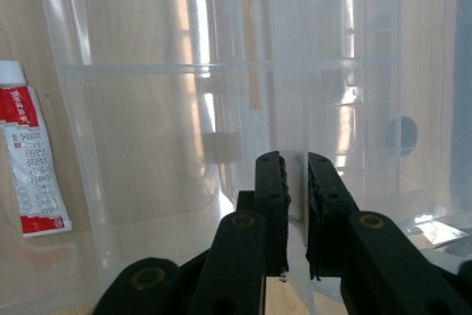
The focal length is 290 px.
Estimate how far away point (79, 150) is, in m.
0.207
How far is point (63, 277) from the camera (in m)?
0.221
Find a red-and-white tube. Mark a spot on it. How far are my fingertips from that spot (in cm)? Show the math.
Where the fingertips would meet: pixel (289, 179), depth ≈ 11.2 cm
Red-and-white tube: pixel (30, 158), depth ≈ 19.0 cm
Ahead = object depth − fingertip depth = 19.0 − 11.2 = 7.8 cm
Right of the fingertips ≈ -16.7 cm
Down from the fingertips ≈ -0.8 cm
Straight-line distance = √(ahead² + right² + down²) = √(7.8² + (-16.7)² + (-0.8)²) = 18.4 cm
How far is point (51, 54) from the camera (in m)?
0.191
